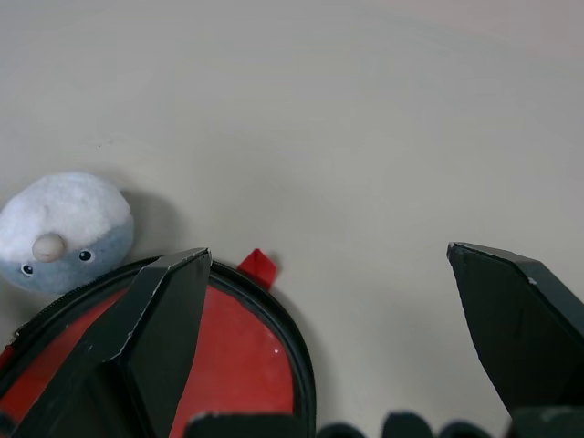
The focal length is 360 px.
[request] camera to the small toy located at column 59, row 234 distance pls
Give it in millimetres.
[reply] 207
[request] Estimate how far from the lens pixel column 500, row 297 is. Give it in millimetres.
[reply] 78
[request] For this image, is pixel column 46, row 229 less than 100 millimeters away from the camera? Reply YES or NO.
[reply] NO
[request] Based on this photo, what's the distance between the small toy located at column 59, row 234 and pixel column 46, row 229? Give it in millimetres.
[reply] 8
[request] How far is pixel column 315, row 336 away from pixel column 495, row 293? Give it in millimetres.
[reply] 161
